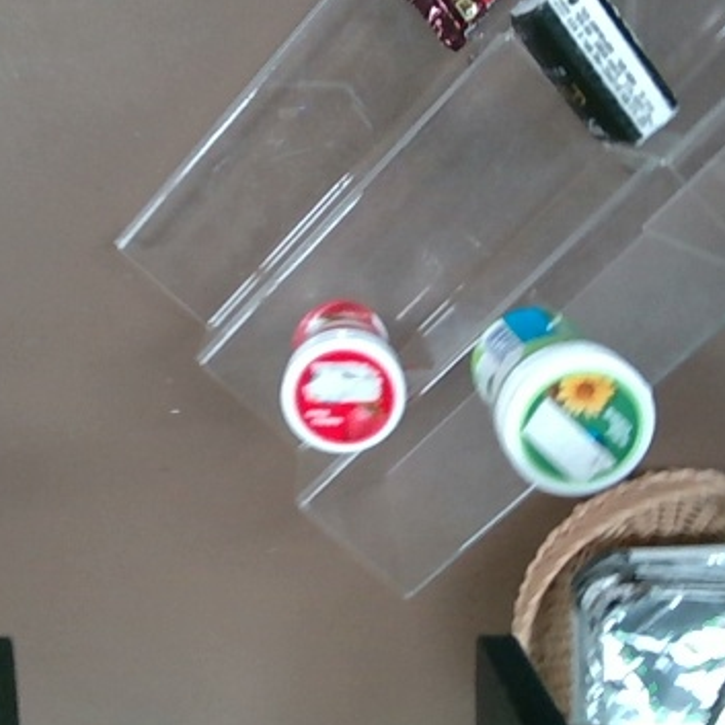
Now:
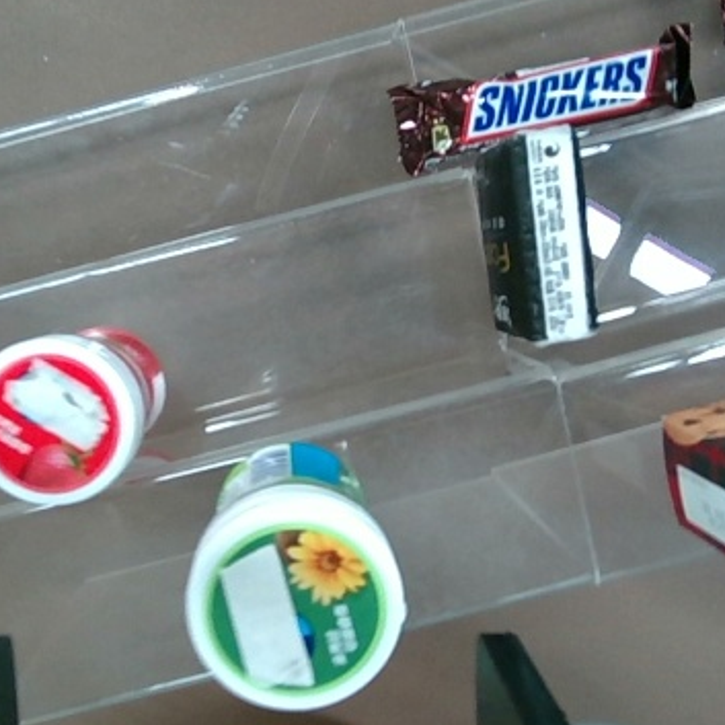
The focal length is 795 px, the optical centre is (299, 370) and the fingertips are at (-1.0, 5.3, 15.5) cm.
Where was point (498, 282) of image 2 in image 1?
[581, 111]
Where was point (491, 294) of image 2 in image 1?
[580, 119]
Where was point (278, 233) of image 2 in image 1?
[395, 169]
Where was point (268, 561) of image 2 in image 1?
[549, 409]
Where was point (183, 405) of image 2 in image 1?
[398, 325]
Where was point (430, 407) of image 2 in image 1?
[584, 235]
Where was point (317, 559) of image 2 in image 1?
[578, 391]
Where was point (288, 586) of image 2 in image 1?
[568, 418]
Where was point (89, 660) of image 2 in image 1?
[446, 524]
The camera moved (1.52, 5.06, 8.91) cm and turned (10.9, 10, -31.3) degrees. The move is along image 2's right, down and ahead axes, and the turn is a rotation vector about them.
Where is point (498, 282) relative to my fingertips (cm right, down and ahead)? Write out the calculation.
In image 1: (581, 111)
Lens distortion: small
Corrected for the turn = (581, 111) rotated by (-10.9, -10, 31.3) degrees = (480, 405)
Shift in y = 405 - 282 = 123 px
Pixels from centre = 405 - 370 = 35 px
Depth = (focal length * move down - pixels from centre * move ahead) / shift = (795 * 5.06 - 35 * 8.91) / 123 = (4022.7 - 311.85) / 123 = 3710.85 / 123 = 30.2 cm
Right of the camera = (x - centre x) * depth / focal length = (498 - 299) * 30.2 / 795 = 7.6 cm
Down from the camera = (y - centre y) * depth / focal length = (282 - 370) * 30.2 / 795 = -3.3 cm
From the fingertips = (right, down, depth) - fingertips = (7.6, -3.3, 30.2) - (-1.0, 5.3, 15.5) = (8.6, -8.6, 14.7) cm
Between the fingers? no
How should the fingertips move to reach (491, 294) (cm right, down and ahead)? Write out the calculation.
In image 1: (580, 119)
Lens distortion: small
Corrected for the turn = (580, 119) rotated by (-10.9, -10, 31.3) degrees = (476, 411)
Shift in y = 411 - 294 = 117 px
Pixels from centre = 411 - 370 = 41 px
Depth = (focal length * move down - pixels from centre * move ahead) / shift = (795 * 5.06 - 41 * 8.91) / 117 = (4022.7 - 365.31) / 117 = 3657.39 / 117 = 31.3 cm
Right of the camera = (x - centre x) * depth / focal length = (491 - 299) * 31.3 / 795 = 7.6 cm
Down from the camera = (y - centre y) * depth / focal length = (294 - 370) * 31.3 / 795 = -3.0 cm
From the fingertips = (right, down, depth) - fingertips = (7.6, -3.0, 31.3) - (-1.0, 5.3, 15.5) = (8.6, -8.3, 15.8) cm
Between the fingers? no
